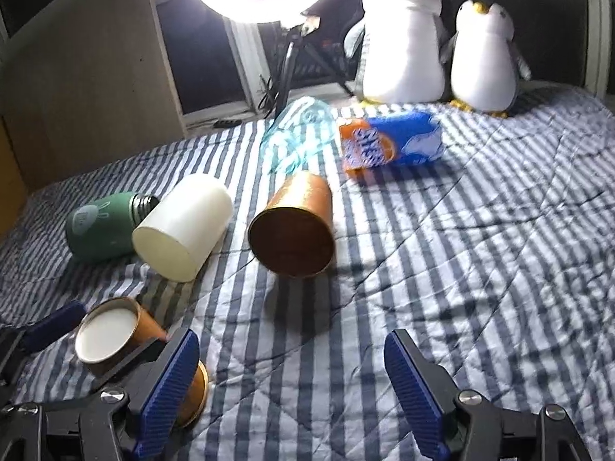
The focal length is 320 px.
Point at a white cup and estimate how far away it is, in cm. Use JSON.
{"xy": [178, 234], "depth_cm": 27.9}
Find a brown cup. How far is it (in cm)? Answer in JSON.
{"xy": [147, 330], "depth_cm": 17.9}
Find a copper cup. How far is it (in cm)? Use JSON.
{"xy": [293, 232], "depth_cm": 28.2}
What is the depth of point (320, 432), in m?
0.189
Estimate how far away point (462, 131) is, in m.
0.417
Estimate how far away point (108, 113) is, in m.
0.576
